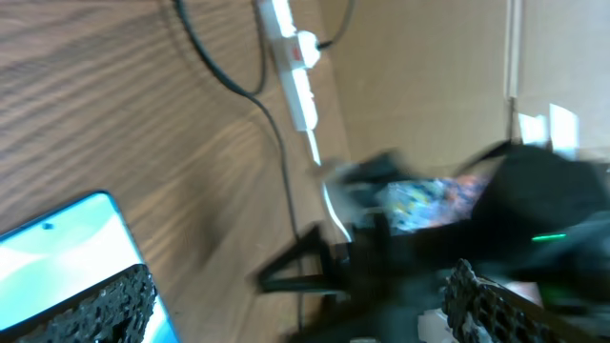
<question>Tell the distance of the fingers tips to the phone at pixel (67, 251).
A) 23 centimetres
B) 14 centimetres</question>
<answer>B</answer>
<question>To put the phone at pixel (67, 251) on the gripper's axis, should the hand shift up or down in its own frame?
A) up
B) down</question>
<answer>B</answer>
